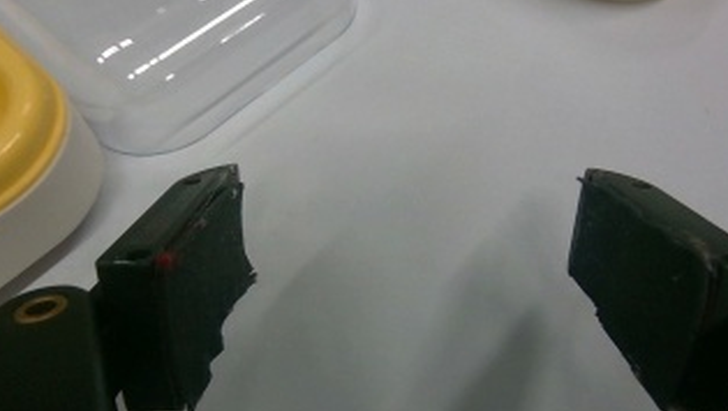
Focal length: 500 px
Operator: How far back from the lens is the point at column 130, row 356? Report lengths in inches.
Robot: 2.7 inches
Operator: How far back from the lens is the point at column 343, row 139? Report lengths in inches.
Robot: 5.6 inches
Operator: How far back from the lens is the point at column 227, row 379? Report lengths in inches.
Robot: 4.4 inches
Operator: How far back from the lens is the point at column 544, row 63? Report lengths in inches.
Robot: 6.1 inches
